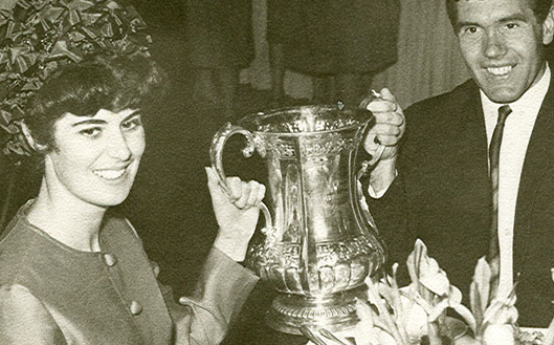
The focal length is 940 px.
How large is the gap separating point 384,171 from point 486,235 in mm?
262

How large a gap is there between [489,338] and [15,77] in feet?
2.49

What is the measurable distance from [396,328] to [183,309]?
0.74m

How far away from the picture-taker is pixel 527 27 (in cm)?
182

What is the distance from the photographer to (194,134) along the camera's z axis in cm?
413

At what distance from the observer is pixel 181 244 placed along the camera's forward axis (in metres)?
3.11

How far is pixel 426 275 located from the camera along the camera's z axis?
31.6 inches

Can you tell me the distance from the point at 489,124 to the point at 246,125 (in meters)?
0.71

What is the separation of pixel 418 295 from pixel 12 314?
60cm

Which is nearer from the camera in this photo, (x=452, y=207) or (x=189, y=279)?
(x=452, y=207)

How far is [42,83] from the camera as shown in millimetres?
1265

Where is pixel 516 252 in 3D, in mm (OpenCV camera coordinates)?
(458, 152, 1793)

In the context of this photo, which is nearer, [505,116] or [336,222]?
[336,222]

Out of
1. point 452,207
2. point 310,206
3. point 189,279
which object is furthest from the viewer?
point 189,279

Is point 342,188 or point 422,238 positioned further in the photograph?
point 422,238

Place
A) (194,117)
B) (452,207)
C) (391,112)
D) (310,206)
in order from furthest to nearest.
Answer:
(194,117) > (452,207) > (391,112) > (310,206)

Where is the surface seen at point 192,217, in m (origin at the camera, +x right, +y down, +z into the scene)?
(-0.29, 0.15, 3.28)

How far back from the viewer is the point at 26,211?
1.33 metres

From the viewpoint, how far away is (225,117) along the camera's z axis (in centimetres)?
433

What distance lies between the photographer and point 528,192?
1.79 meters

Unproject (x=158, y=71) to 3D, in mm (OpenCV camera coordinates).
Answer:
(-170, -145, 1363)

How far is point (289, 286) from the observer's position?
1.31 metres

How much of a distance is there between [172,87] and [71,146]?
312cm
